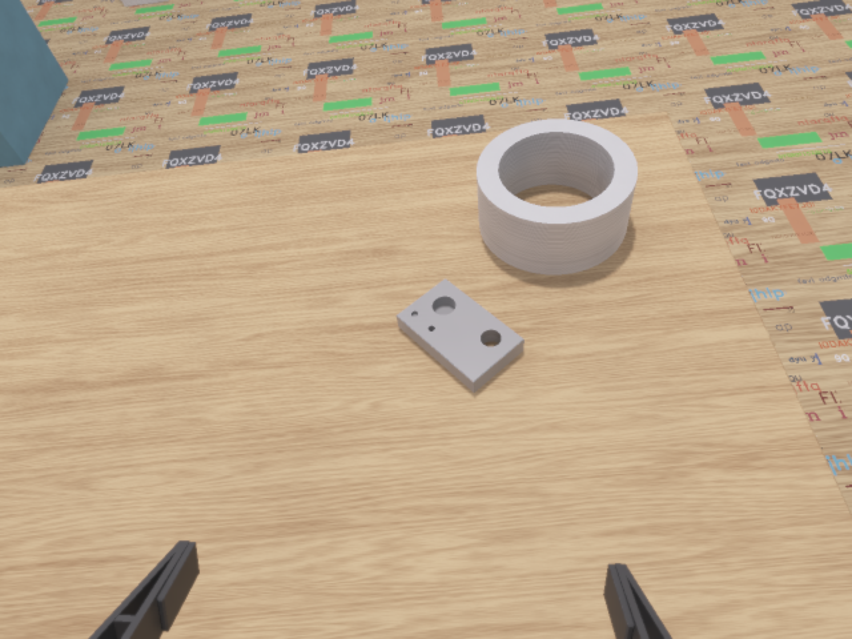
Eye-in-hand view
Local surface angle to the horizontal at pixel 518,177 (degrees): 90
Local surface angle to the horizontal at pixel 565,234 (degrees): 90
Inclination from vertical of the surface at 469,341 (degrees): 90
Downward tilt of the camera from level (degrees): 52
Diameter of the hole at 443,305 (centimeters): 1.5
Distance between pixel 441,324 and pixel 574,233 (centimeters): 10.1
